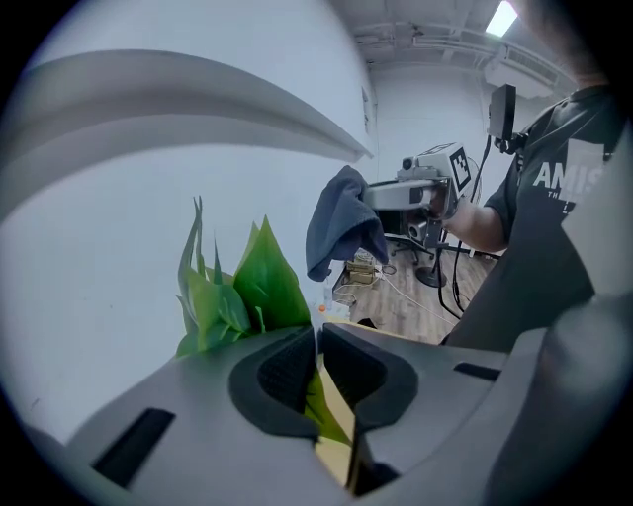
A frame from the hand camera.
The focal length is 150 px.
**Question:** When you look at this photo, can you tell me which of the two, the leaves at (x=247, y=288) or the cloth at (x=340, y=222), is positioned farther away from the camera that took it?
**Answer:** The cloth

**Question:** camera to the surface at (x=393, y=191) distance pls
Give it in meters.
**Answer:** 0.152 m

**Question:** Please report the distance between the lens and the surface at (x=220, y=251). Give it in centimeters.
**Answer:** 44.1 cm

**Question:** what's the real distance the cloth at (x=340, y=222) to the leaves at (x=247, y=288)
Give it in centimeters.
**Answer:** 10.5 cm

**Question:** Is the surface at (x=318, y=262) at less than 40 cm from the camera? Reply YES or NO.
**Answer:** YES

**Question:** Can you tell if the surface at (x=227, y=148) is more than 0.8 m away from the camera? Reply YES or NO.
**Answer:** NO

